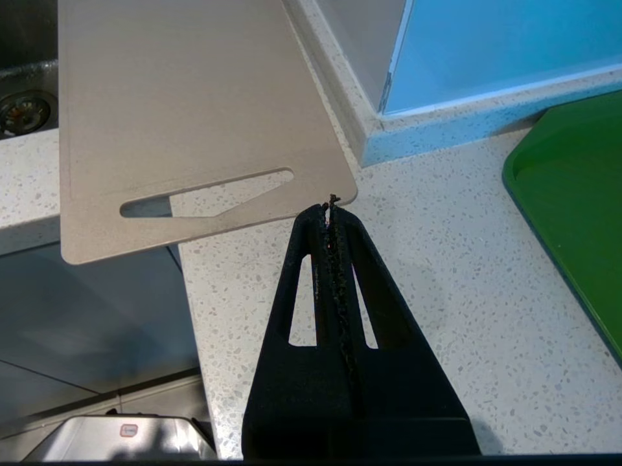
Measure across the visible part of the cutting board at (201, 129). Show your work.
True span ≈ 25.3 cm
Edge pixels: (60, 132), (332, 127)
Apparent span = √((332 - 60)² + (132 - 127)²) = 272 px
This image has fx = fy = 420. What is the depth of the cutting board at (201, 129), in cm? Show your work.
Depth = focal length · true span / apparent span = 420 · 25.3 / 272 = 39.1 cm
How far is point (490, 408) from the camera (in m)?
0.29
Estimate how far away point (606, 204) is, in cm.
36.3
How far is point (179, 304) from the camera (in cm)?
61.5
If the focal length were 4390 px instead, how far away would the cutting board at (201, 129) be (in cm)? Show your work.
Depth = focal length · true span / apparent span = 4390 · 25.3 / 272 = 408.3 cm
